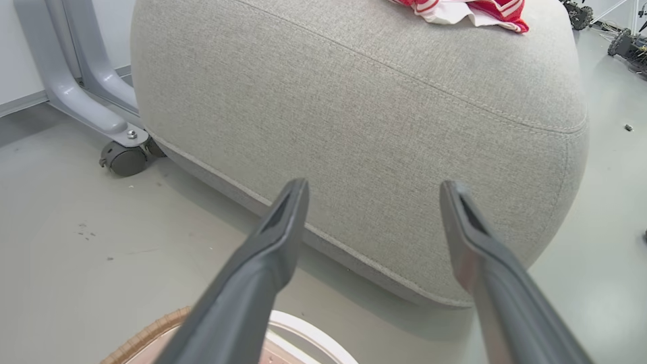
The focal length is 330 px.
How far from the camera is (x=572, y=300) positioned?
52.0 centimetres

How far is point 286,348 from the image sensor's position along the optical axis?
28.9 cm

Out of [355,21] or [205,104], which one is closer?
[355,21]

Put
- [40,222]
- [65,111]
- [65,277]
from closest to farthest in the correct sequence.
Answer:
[65,277]
[40,222]
[65,111]

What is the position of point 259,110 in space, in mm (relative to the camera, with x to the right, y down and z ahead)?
(-64, -74, 349)

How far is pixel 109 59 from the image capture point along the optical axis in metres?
0.637

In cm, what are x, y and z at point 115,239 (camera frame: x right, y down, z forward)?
(-28.6, 7.9, 48.9)

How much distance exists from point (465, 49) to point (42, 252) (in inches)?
22.21

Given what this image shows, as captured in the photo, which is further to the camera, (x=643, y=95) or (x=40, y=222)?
(x=643, y=95)

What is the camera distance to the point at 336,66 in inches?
11.87

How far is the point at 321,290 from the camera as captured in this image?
1.568 ft

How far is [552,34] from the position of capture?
14.47 inches

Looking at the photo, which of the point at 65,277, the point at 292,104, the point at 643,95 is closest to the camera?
the point at 292,104

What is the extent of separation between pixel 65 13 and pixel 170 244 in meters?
0.409

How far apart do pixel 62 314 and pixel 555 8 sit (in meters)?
0.781

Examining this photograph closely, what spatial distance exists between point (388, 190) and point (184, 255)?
0.322 meters

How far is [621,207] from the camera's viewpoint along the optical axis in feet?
2.410

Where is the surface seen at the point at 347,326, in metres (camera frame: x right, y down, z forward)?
(0.033, 0.194, 0.448)

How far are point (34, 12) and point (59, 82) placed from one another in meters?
0.109

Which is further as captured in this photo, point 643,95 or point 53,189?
point 643,95

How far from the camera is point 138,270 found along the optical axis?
461 millimetres

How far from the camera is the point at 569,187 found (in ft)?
0.889

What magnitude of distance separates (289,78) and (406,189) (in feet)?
0.503
